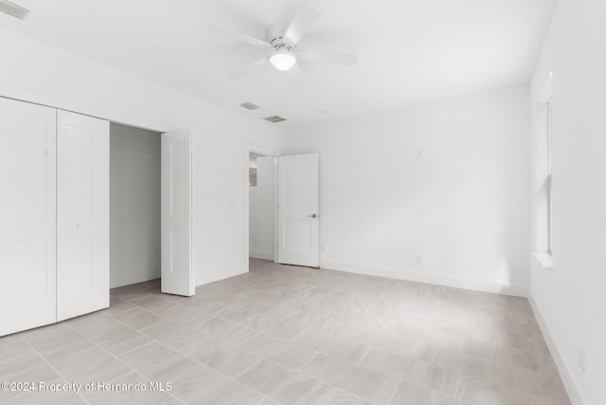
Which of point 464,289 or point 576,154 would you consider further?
point 464,289

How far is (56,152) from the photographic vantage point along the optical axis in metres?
3.03

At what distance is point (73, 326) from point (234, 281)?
2121 millimetres

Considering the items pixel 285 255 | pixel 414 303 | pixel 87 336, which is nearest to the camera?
pixel 87 336

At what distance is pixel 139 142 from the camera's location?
4.81m

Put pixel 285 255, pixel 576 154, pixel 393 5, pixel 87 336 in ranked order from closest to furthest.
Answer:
pixel 576 154 < pixel 393 5 < pixel 87 336 < pixel 285 255

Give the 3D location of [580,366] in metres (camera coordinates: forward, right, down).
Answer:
(1.73, 1.63, 0.96)

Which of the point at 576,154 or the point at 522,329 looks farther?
the point at 522,329

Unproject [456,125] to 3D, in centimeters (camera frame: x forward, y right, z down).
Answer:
(437, 228, -114)

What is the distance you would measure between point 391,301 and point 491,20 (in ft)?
10.2

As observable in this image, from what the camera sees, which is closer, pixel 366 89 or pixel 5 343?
pixel 5 343

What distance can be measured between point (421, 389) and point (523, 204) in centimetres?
314

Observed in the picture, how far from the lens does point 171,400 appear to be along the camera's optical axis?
1840 mm

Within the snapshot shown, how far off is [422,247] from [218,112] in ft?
12.8

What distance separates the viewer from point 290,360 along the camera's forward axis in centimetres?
233

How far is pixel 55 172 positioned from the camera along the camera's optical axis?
3.02m

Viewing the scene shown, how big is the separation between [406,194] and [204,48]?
352cm

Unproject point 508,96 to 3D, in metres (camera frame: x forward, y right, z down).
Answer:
(3.99, 2.79, -1.44)

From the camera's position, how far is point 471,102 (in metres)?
4.26

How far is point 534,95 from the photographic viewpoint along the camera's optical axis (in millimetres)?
3467

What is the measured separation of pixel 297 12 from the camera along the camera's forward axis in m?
2.12

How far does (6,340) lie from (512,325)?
4.79 meters

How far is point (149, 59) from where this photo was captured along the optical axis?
128 inches
